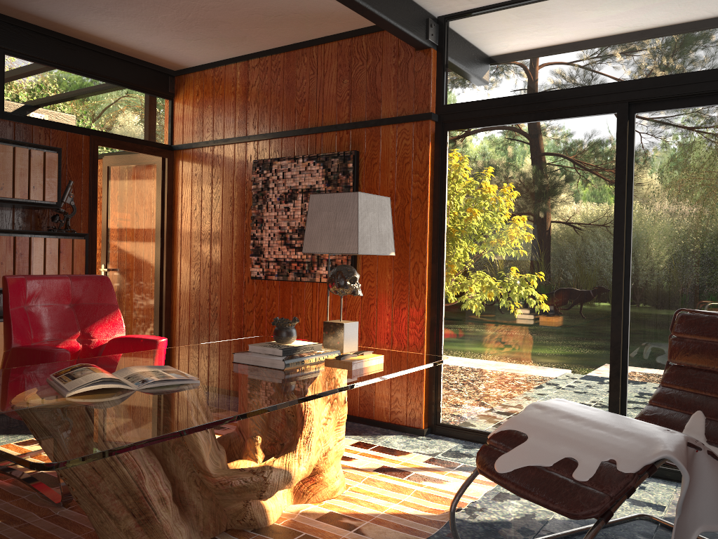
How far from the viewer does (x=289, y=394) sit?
1982mm

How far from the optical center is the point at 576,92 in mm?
3363

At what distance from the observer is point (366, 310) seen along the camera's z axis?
4.05 meters

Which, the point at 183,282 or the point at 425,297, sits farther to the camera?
the point at 183,282

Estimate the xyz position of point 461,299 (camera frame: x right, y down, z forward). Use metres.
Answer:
(0.62, 0.18, 3.76)

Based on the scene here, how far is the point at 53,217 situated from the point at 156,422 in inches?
117

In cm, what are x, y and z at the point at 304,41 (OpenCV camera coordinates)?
(-38, -158, 432)

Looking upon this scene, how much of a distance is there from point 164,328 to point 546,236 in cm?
316

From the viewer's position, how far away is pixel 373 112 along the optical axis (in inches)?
158

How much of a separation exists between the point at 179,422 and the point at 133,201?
4020 mm

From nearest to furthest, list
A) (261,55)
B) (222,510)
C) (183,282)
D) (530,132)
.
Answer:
(222,510), (530,132), (261,55), (183,282)

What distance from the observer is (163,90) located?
5.02 m

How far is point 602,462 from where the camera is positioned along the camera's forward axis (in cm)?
189

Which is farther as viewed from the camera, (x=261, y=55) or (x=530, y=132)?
(x=261, y=55)

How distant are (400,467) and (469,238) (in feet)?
4.54

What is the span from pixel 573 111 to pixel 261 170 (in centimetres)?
218

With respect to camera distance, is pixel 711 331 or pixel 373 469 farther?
pixel 373 469

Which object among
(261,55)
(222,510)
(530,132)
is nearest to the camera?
(222,510)

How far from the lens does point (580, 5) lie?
3.37m

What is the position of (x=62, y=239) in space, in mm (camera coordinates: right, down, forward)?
(-1915, -192, 4011)

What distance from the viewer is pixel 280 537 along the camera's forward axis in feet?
7.78

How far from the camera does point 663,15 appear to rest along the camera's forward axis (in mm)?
3142

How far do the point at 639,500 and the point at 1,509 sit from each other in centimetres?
277
